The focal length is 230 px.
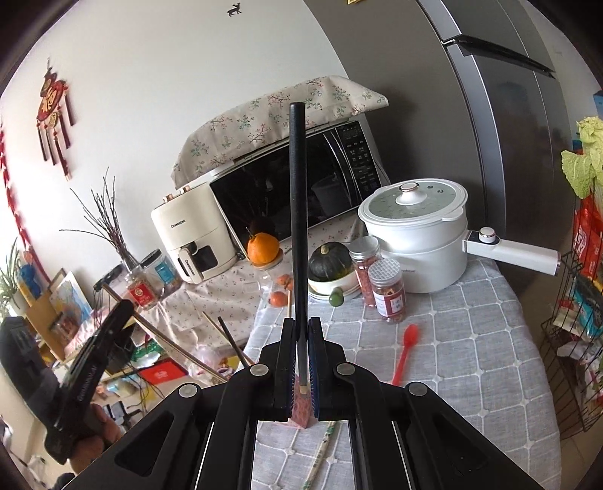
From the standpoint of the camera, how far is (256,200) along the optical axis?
0.589m

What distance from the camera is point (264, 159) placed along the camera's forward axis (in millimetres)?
544

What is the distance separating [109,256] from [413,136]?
136.8cm

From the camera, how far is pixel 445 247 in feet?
1.171

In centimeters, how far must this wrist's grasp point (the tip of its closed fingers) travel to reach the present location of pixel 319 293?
39.8

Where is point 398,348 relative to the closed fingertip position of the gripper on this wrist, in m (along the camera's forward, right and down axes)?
(0.236, 0.167, 0.110)

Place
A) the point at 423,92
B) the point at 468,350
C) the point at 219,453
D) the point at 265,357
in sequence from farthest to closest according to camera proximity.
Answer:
the point at 423,92, the point at 468,350, the point at 265,357, the point at 219,453

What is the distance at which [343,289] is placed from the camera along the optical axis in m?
0.483

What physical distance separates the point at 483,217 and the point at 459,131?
0.232m

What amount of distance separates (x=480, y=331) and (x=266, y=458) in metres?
0.413

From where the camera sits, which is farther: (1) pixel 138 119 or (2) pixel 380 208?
(1) pixel 138 119

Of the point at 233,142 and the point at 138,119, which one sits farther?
the point at 138,119

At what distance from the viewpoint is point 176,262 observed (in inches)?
27.14

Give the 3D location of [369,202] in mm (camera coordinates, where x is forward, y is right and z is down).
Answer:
(477, 142, -135)

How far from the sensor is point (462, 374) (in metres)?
0.266

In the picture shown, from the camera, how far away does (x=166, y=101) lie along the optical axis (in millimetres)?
635

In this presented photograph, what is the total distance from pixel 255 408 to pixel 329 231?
667 millimetres

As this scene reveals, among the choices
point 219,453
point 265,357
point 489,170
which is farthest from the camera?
point 489,170

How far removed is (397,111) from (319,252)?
0.537 m

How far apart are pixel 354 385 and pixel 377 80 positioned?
0.851 metres

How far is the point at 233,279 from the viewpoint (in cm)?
72.4

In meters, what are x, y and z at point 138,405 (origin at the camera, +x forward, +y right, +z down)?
(0.852, -0.898, 0.761)

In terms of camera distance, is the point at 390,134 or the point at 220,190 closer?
the point at 220,190

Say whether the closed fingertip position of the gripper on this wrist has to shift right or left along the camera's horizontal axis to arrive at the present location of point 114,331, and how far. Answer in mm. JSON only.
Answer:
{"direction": "left", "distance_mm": 170}

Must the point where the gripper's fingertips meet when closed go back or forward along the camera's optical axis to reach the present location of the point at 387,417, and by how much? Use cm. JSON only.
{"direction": "back", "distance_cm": 7.6}

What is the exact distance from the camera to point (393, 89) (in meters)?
0.523

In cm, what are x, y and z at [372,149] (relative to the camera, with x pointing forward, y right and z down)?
(84.9, 28.9, -48.1)
